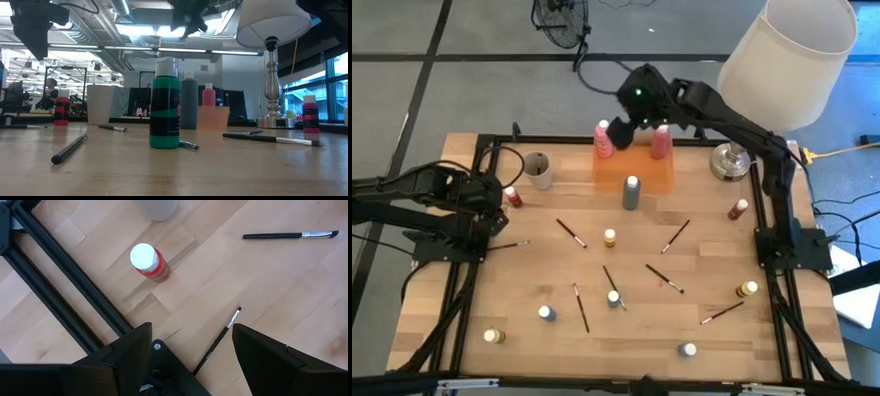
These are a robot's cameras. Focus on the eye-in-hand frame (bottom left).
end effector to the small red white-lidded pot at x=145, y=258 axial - 0.086 m.
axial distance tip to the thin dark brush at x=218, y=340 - 0.135 m.
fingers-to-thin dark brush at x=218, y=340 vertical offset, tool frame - Down by 0.094 m.
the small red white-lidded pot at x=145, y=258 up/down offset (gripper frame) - Up by 0.033 m.
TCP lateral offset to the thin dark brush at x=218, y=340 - Right by 0.054 m.
